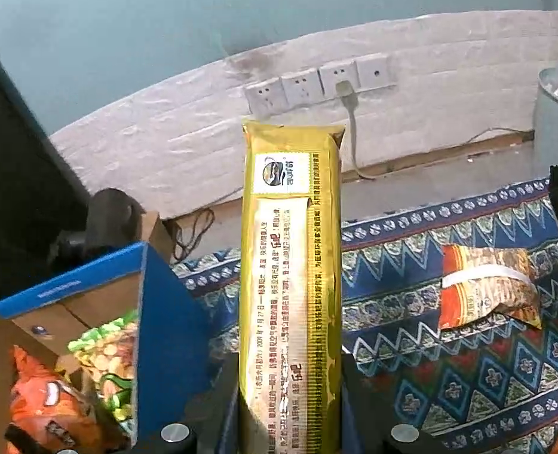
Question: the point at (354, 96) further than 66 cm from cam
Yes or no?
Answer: yes

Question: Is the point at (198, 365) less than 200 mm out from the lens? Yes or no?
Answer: no

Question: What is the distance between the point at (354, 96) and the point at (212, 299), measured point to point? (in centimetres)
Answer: 65.9 cm

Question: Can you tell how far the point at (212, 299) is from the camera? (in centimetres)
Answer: 36.7 cm

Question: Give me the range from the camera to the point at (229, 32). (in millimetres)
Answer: 700 mm

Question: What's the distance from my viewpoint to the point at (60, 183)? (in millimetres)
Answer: 830 mm

